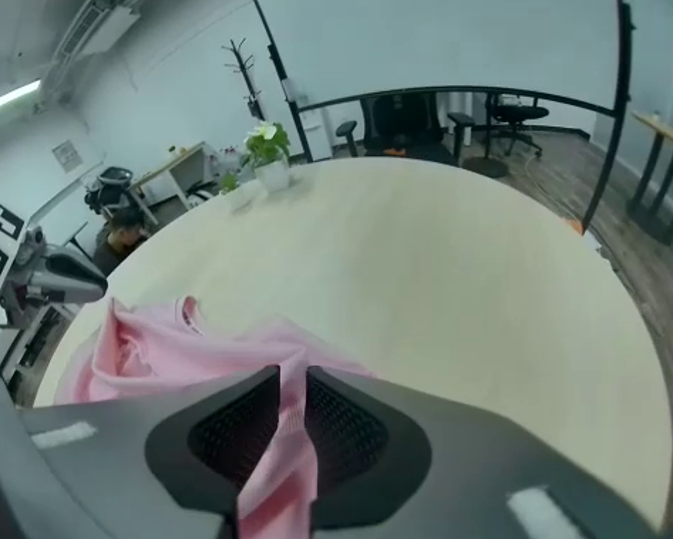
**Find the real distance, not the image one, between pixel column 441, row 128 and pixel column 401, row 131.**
Best guess: 23.3 cm.

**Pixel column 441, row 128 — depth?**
About 108.5 cm.

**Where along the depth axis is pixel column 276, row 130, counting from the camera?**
Maybe 35.4 cm.

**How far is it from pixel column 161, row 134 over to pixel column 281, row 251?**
I get 391.8 cm.

